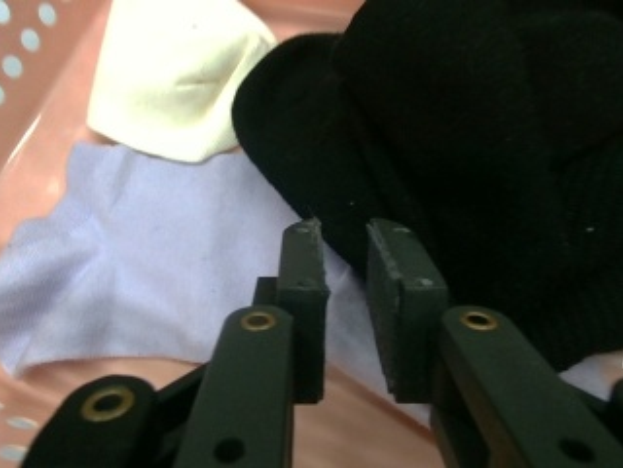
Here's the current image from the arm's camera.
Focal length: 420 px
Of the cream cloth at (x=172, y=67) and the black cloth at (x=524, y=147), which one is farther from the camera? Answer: Looks like the cream cloth.
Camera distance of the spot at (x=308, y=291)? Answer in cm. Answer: I'd say 7.8 cm.
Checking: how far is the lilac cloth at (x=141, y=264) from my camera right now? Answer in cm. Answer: It's about 15.7 cm away.
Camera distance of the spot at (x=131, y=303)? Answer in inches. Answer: Roughly 6.0 in.
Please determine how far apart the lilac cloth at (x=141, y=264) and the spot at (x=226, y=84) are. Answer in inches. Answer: It's about 3.1 in.
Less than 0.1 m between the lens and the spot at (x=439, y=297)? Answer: Yep.
